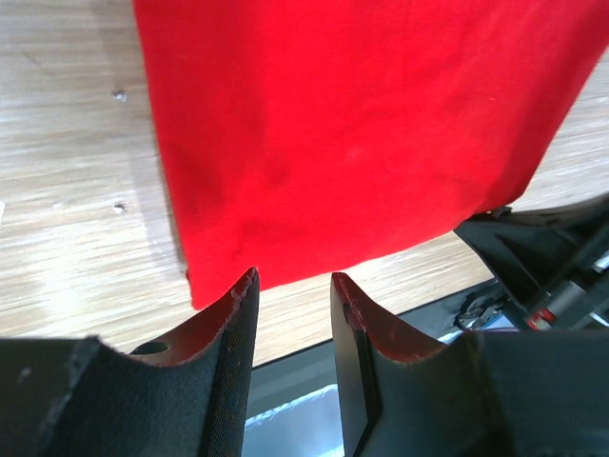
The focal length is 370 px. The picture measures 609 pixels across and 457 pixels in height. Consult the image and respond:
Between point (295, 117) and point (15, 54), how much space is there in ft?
0.327

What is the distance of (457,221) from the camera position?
10.63 inches

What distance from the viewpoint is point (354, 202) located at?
0.211 meters

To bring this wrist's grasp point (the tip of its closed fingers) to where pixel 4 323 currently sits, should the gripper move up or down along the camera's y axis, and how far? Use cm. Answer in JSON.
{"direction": "down", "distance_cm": 2.9}

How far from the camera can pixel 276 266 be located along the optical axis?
22.9cm

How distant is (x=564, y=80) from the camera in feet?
0.685

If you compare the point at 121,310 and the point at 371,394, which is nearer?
the point at 371,394

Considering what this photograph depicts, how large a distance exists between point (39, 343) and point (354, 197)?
185 millimetres

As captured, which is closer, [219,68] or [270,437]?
[219,68]

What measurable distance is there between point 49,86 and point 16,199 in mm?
52

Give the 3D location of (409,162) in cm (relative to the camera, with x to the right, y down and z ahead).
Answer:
(5.7, -3.7, 20.4)

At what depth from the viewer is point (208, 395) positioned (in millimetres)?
61

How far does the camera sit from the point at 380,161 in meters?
0.197

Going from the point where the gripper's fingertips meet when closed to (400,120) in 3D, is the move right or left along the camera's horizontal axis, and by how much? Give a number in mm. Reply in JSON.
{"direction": "right", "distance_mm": 50}

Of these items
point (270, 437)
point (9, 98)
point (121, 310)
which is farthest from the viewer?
point (270, 437)

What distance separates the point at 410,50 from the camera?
0.526 ft

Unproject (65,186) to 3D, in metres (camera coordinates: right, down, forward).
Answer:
(-0.101, -0.019, 0.156)

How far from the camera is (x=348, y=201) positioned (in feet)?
0.687

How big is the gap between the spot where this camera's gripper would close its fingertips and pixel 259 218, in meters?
0.059

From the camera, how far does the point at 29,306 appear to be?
0.189m

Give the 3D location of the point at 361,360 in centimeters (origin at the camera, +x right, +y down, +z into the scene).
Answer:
(1.2, 2.7, 7.7)

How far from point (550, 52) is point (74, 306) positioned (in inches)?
11.27

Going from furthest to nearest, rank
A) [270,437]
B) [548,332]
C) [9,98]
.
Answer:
[270,437] → [9,98] → [548,332]

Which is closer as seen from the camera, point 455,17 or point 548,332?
point 548,332

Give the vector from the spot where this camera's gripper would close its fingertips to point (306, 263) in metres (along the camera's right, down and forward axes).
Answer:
(0.004, 0.002, 0.087)

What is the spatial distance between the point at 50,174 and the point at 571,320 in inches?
10.85

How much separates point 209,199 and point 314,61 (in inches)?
3.12
